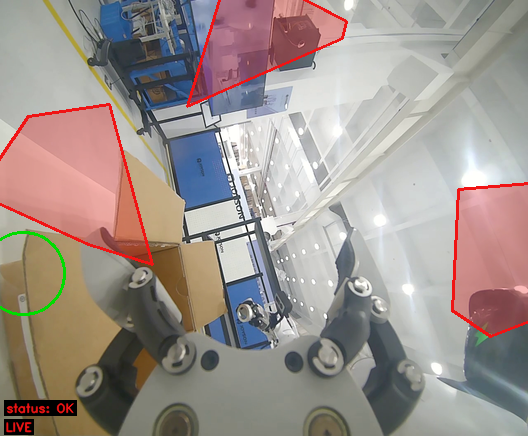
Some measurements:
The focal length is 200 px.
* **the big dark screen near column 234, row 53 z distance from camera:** 2.1 m
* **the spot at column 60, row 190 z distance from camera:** 0.4 m
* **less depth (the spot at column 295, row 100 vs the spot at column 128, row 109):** the spot at column 128, row 109
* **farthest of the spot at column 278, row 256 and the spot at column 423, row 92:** the spot at column 278, row 256
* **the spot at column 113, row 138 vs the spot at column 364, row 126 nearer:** the spot at column 113, row 138
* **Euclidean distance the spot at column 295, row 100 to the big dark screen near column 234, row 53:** 1.8 m
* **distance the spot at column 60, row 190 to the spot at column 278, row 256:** 7.0 m
